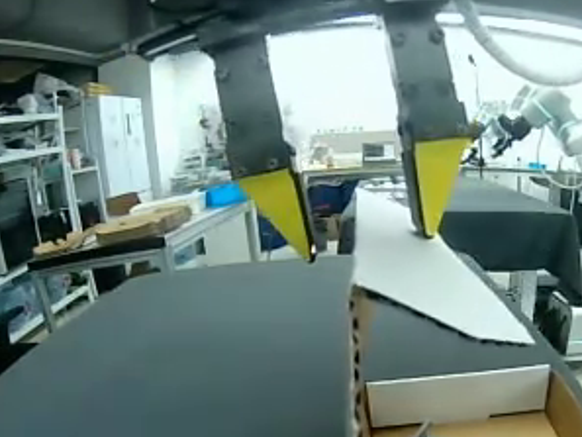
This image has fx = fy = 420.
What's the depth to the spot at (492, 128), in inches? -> 77.5 in
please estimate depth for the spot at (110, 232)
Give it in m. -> 1.476 m
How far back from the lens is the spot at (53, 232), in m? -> 3.060 m
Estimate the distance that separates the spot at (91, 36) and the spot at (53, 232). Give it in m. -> 2.129 m
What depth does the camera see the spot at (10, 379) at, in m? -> 0.445 m
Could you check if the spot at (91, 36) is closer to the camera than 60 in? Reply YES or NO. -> NO
